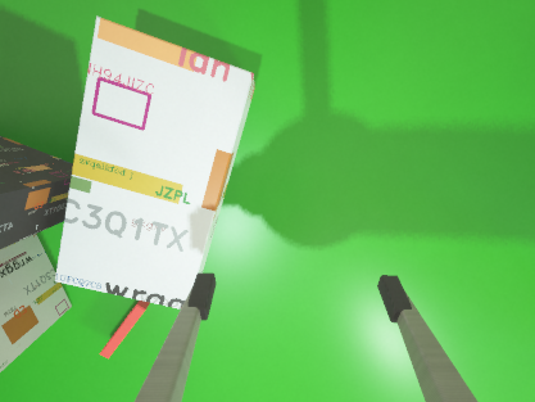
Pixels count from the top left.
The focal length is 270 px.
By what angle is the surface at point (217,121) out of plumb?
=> 90 degrees.
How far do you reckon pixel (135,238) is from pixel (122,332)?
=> 3.7 inches.
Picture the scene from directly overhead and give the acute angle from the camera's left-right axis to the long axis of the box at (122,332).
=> 52 degrees.
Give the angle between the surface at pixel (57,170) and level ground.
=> 90 degrees.
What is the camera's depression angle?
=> 77 degrees.
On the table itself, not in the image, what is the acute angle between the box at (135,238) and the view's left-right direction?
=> 73 degrees.
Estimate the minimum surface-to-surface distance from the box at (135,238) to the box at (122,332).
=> 1.0 inches.
